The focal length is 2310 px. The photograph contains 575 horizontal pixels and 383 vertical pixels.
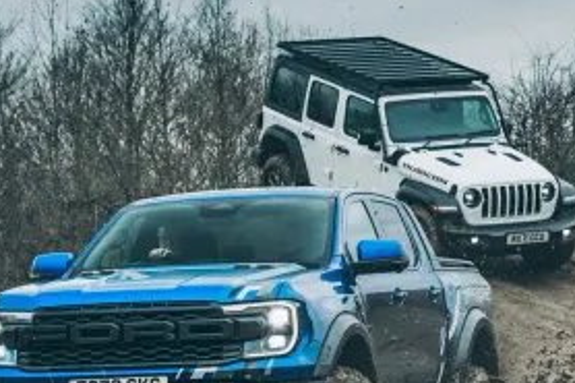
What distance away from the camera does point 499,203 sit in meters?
24.4

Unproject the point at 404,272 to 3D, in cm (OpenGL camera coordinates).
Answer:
(68, -47, -1351)

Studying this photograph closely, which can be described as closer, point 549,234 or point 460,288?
point 460,288

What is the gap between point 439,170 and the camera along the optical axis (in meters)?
24.5

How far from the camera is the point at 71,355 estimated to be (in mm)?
11553

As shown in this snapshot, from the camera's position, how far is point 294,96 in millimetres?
26842

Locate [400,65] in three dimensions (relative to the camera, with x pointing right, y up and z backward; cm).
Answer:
(130, 146, -2673)

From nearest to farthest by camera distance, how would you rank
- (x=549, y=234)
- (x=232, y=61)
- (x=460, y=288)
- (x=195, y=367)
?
1. (x=195, y=367)
2. (x=460, y=288)
3. (x=549, y=234)
4. (x=232, y=61)

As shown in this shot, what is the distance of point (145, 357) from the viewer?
11429 mm

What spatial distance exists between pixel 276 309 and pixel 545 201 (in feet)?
44.7

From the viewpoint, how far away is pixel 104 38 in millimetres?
47755

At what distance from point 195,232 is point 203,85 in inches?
1255

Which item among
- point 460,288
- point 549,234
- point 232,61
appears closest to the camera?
point 460,288

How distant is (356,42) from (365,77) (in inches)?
95.2

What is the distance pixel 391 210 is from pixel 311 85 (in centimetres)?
1243

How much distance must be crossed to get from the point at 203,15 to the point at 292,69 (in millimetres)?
22402

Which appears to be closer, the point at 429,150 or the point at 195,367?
the point at 195,367

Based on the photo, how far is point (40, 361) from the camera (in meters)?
11.6

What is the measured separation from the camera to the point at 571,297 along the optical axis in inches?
979

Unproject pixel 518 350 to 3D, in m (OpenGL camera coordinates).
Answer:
(2.11, -1.46, -21.06)

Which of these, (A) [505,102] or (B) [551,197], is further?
(A) [505,102]

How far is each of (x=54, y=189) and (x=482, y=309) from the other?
13890 millimetres

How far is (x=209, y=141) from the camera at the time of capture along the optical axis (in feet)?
117
